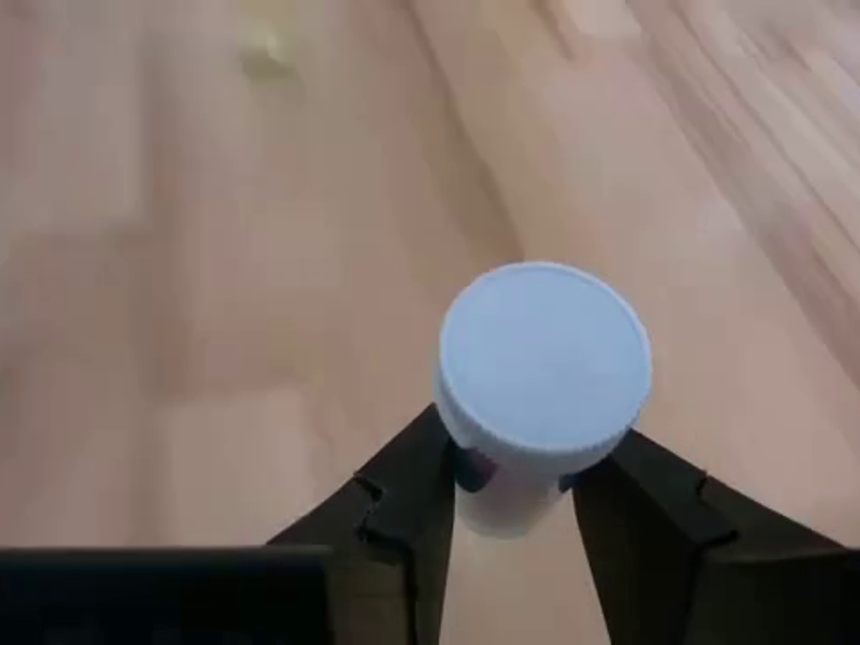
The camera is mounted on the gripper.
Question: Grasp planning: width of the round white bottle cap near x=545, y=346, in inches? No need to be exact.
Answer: 1 in

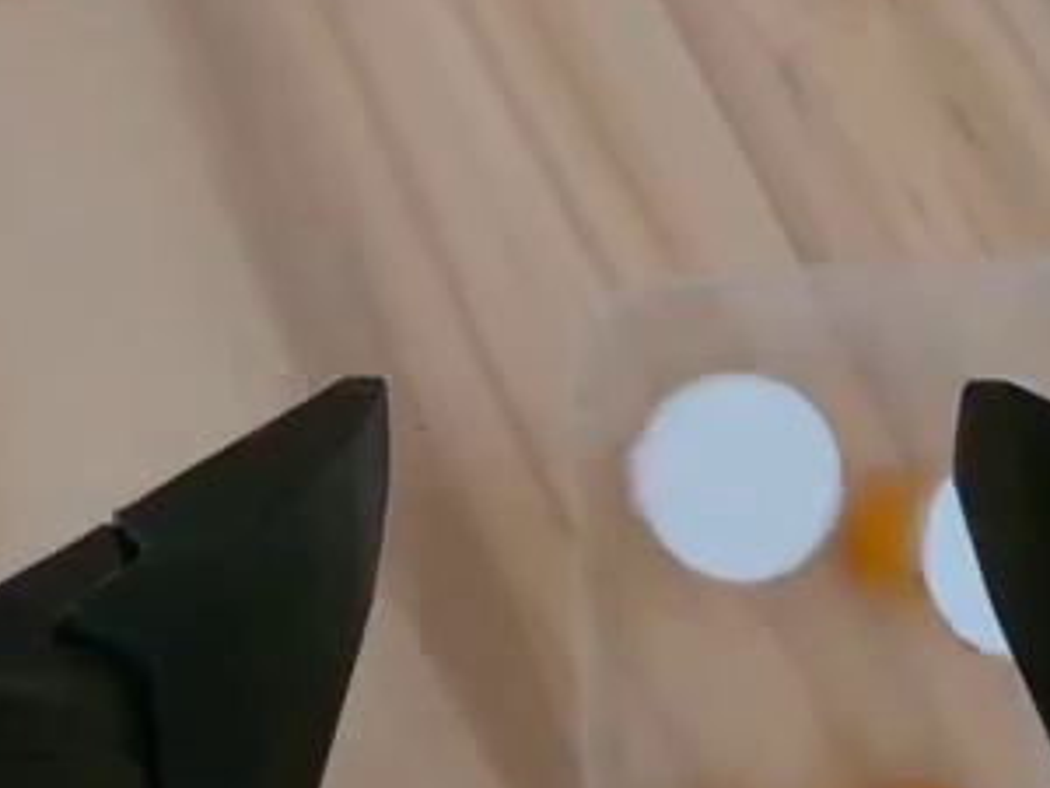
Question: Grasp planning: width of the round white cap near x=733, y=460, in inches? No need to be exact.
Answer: 2 in

